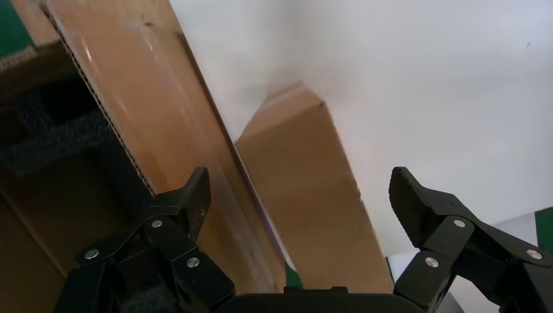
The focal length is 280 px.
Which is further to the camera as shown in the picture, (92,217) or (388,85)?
(92,217)

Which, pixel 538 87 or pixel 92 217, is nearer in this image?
pixel 538 87

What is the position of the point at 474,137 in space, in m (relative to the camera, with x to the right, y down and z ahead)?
(0.254, -0.028, 0.363)

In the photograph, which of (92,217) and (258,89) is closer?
(258,89)

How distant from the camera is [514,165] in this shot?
37.8cm

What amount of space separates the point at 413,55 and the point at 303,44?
128 mm

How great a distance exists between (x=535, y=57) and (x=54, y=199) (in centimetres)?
68.0

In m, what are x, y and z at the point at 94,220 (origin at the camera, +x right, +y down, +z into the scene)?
(-0.310, 0.103, 0.477)

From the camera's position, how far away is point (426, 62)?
0.327 m

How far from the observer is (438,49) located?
1.058 ft

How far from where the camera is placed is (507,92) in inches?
13.60

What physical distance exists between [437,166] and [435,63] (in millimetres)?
133

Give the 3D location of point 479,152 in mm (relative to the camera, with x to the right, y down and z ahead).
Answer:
(266, -9, 370)

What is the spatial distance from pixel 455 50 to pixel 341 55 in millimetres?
134

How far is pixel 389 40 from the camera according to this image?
31.6cm

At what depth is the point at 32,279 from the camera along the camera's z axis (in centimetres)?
37.4

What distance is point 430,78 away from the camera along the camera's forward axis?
333mm

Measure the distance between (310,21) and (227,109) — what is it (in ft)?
0.446

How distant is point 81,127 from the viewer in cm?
30.4

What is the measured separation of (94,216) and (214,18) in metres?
0.388

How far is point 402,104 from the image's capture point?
0.343 meters
